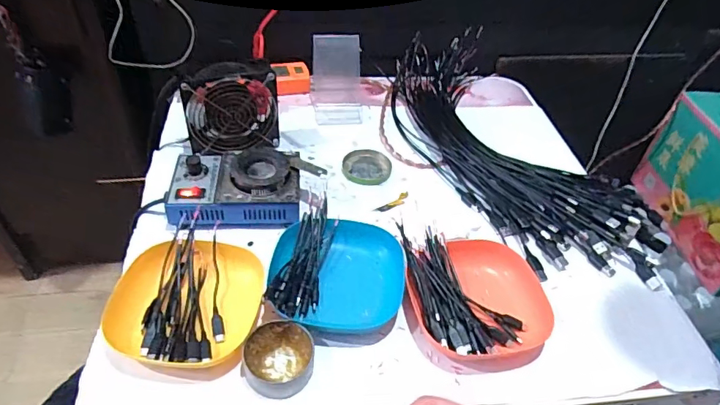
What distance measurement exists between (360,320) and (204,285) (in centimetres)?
16.5

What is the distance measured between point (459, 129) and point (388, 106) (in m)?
0.119

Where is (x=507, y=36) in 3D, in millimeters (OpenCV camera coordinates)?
(252, -284, 844)

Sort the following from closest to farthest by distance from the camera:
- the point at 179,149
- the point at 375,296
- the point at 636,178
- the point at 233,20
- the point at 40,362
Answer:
the point at 375,296
the point at 179,149
the point at 233,20
the point at 40,362
the point at 636,178

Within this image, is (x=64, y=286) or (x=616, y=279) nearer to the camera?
(x=616, y=279)

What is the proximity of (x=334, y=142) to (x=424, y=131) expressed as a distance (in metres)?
0.136

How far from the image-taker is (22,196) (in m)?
0.985

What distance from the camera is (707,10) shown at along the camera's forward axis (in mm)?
837

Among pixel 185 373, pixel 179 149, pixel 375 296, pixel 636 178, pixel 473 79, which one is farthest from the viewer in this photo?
pixel 636 178

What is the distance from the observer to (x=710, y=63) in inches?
36.30

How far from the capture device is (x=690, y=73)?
934 millimetres

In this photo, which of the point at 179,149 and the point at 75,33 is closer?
the point at 179,149

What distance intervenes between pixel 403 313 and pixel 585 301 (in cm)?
20.5

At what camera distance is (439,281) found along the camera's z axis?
510 mm

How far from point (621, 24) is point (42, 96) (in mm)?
958

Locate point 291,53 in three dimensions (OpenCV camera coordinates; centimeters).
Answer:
(-11.0, -23.9, 79.0)

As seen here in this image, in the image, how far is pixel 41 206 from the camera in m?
1.009

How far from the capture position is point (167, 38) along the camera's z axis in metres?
0.744

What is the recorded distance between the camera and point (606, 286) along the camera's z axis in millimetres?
558

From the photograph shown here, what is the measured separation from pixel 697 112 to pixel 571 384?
0.718m

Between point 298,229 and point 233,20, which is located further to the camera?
point 233,20

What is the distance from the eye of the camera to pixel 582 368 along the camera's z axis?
1.592ft

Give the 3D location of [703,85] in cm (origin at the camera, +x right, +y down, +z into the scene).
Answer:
(66.3, -22.5, 95.2)
